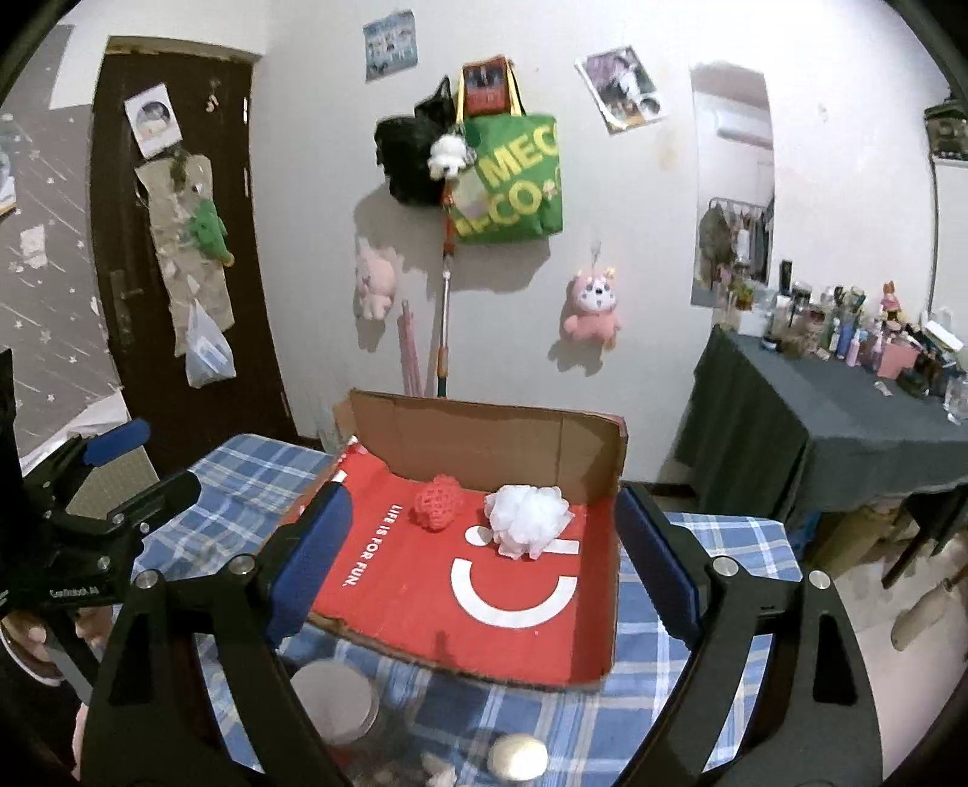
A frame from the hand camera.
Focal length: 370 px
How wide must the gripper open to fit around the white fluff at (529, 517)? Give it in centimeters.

about 8.9 centimeters

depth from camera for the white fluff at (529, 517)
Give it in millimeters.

about 382 millimeters

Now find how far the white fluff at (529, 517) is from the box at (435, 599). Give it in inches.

about 5.3 inches

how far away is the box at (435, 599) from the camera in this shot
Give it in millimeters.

about 346 millimeters

